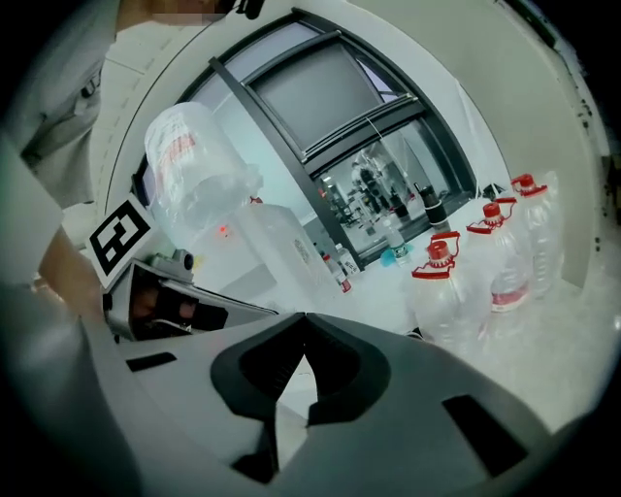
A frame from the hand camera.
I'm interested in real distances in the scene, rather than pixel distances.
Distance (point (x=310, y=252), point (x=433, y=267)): 35.5 centimetres
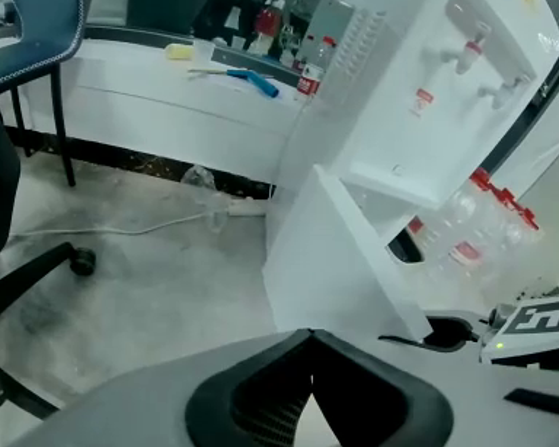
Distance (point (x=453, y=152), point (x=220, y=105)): 60.4 centimetres
